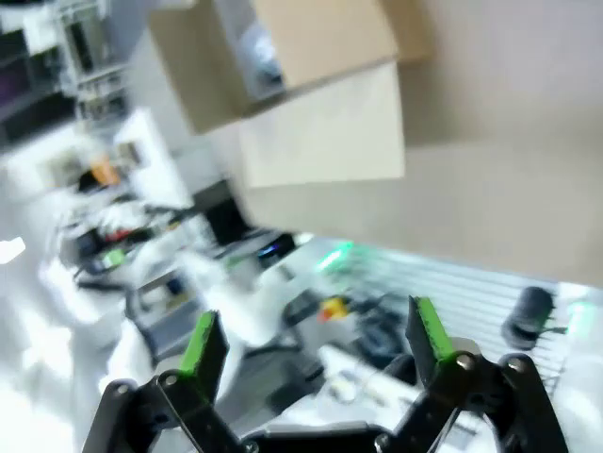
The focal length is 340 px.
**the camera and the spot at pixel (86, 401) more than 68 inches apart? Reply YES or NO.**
YES

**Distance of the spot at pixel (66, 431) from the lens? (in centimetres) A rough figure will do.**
I'd estimate 196 centimetres.

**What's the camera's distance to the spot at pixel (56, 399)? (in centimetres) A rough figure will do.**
Looks like 215 centimetres.

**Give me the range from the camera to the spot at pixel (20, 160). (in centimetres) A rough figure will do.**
The spot at pixel (20, 160) sits about 343 centimetres away.

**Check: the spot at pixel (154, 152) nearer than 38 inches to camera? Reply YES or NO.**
NO

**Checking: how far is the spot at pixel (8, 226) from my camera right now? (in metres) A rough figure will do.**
Somewhere near 3.07 metres.

